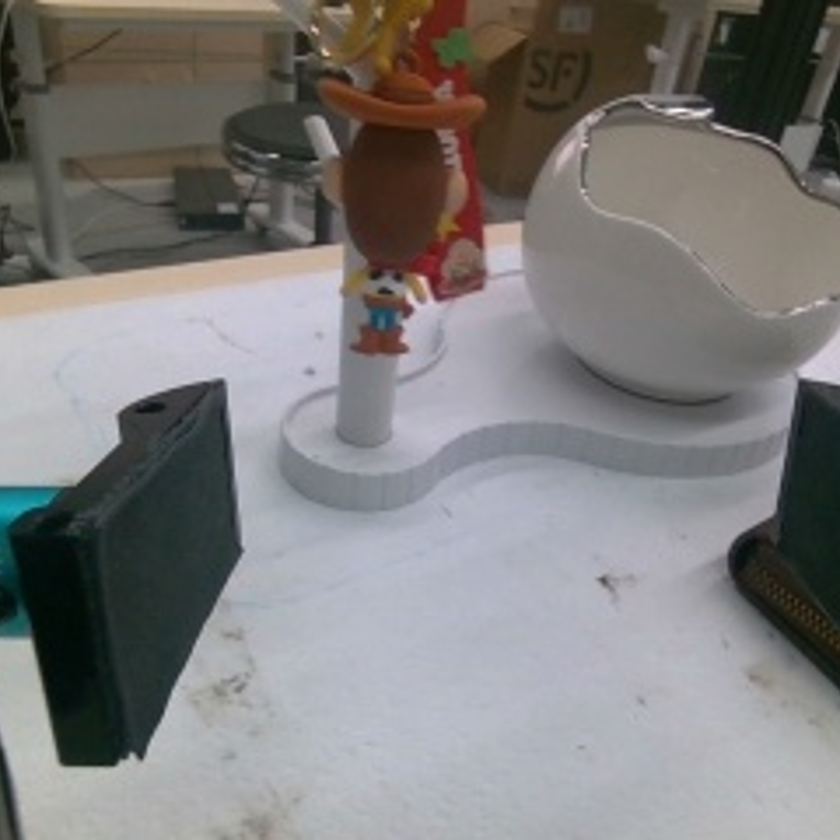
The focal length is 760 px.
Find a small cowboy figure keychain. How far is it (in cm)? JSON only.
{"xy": [393, 183], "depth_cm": 20.2}
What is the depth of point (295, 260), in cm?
42.1
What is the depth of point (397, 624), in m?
0.22
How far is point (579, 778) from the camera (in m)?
0.18
